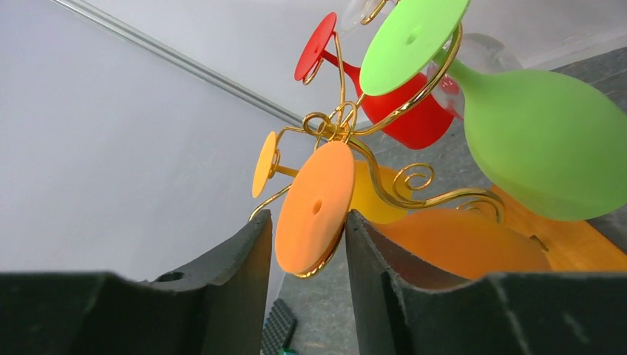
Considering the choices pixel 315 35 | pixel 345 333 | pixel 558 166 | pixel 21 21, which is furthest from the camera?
pixel 21 21

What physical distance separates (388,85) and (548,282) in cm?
14.0

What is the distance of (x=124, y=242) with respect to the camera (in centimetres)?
82.9

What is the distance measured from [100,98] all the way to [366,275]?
937mm

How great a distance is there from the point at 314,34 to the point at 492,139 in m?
0.22

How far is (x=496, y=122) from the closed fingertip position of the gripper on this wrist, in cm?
12.7

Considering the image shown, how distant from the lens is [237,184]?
97.0cm

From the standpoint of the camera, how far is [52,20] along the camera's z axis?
0.77 meters

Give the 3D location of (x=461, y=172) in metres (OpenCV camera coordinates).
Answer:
(0.250, -0.010, 0.534)

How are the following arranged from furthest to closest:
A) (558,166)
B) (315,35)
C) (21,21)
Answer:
(21,21) → (315,35) → (558,166)

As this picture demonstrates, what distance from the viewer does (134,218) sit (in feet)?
2.76

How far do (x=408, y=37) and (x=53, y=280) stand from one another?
0.17 metres

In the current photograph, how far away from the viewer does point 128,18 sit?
2.596 feet

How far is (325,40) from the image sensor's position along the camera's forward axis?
11.65 inches

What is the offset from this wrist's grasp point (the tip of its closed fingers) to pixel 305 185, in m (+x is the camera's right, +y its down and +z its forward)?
(-0.002, -0.013, 0.035)

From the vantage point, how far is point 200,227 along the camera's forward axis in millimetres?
917

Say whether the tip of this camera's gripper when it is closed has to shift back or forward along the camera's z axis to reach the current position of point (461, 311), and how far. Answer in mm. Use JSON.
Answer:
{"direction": "back", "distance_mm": 109}

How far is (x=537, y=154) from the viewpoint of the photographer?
0.601 ft

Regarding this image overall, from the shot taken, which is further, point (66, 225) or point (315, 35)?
point (66, 225)

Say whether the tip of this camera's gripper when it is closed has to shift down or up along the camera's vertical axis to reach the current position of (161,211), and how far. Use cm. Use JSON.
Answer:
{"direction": "down", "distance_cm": 7.2}

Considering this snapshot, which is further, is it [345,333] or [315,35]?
[345,333]

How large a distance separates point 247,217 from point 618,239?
83.3cm

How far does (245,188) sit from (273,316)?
0.38 metres

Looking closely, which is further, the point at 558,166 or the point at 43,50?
the point at 43,50

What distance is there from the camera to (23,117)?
29.10 inches

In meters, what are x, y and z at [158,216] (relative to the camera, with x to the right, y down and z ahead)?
(-0.417, 0.103, 0.867)

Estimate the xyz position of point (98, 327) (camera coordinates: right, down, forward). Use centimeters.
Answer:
(-2.2, 1.5, 3.3)
